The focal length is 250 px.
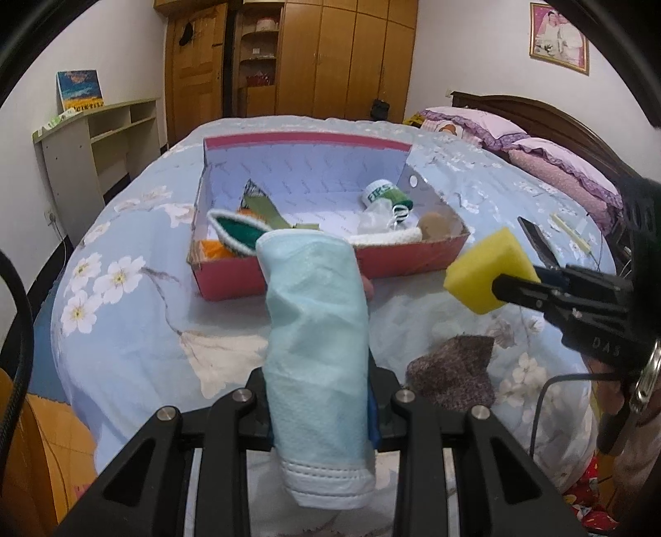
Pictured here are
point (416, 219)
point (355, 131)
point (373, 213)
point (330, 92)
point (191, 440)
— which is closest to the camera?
point (191, 440)

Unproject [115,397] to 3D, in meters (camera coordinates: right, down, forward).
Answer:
(-0.153, 0.086, 0.129)

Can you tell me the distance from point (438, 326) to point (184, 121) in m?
3.641

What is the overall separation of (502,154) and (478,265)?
1.396 meters

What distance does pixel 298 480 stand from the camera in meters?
0.059

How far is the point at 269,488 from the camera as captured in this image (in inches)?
4.55

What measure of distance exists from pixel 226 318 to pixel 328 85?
10.152 ft

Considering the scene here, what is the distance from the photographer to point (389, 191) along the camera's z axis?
293 mm

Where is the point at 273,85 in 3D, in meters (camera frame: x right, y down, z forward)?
(-0.529, -2.252, 2.232)

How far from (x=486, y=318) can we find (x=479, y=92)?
255.5cm

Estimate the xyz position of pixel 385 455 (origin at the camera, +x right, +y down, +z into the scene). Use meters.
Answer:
(0.044, 0.115, 0.136)

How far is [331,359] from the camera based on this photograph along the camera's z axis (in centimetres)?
8.0

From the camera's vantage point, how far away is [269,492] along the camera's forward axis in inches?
4.48

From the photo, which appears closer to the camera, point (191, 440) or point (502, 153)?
point (191, 440)

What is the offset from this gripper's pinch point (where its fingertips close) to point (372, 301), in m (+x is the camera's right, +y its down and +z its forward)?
(0.048, -0.017, 0.098)

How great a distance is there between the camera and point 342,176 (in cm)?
33.4

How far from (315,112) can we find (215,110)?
4.054ft

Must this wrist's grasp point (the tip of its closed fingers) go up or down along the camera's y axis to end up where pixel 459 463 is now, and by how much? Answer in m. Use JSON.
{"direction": "down", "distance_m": 0.022}

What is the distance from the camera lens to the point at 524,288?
0.405 feet

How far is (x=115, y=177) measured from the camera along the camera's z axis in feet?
4.748

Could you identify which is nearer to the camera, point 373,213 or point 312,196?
point 373,213

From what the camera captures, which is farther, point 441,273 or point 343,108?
point 343,108

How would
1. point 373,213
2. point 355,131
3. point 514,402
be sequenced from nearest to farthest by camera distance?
point 514,402, point 373,213, point 355,131

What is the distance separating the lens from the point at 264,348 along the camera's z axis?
0.184 metres

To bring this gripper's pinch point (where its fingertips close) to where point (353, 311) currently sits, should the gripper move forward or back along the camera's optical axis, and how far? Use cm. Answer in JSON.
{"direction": "back", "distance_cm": 3.6}

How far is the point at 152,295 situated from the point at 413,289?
25.1 centimetres

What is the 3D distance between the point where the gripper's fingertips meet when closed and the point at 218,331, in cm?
9.8
